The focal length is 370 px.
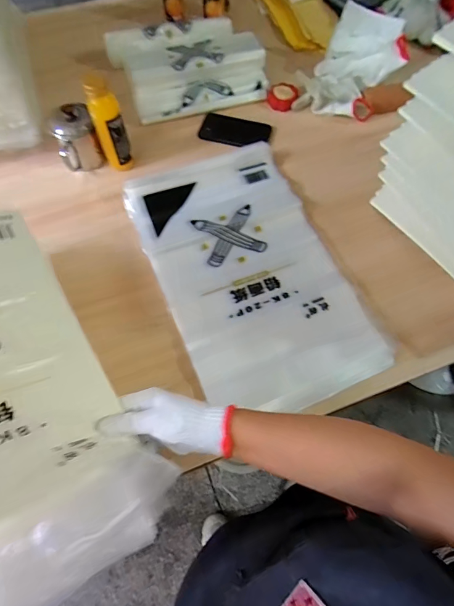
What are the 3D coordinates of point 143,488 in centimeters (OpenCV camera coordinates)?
(-9.4, 20.7, 41.5)

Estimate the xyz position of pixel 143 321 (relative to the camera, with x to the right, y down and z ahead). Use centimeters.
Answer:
(-13.1, 2.9, 58.3)

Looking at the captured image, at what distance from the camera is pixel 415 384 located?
1387 millimetres

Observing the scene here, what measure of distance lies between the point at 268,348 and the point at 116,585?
0.99 m

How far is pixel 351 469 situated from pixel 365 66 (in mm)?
812

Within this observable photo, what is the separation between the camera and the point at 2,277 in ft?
1.50

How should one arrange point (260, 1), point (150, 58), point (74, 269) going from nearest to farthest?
point (74, 269) < point (150, 58) < point (260, 1)

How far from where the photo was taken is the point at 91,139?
2.363 ft

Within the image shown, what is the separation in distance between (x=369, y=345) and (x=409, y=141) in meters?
0.31

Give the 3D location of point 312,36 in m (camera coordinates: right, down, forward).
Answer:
(0.204, -0.636, 0.884)

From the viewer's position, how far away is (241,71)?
0.78m

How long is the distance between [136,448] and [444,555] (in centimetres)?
30.1

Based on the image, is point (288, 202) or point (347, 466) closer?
point (347, 466)

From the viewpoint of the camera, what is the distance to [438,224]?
22.03 inches

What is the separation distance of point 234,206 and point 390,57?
459 millimetres

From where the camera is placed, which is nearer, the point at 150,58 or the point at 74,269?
the point at 74,269

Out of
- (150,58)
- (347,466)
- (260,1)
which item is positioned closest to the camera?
(347,466)

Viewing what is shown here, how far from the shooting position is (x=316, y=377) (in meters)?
0.57

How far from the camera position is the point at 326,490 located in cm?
36.9

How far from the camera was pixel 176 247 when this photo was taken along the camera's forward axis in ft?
2.12

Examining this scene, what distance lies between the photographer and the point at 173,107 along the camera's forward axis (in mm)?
775

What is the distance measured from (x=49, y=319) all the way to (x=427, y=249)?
1.913 feet

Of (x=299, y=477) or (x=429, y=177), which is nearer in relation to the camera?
(x=299, y=477)
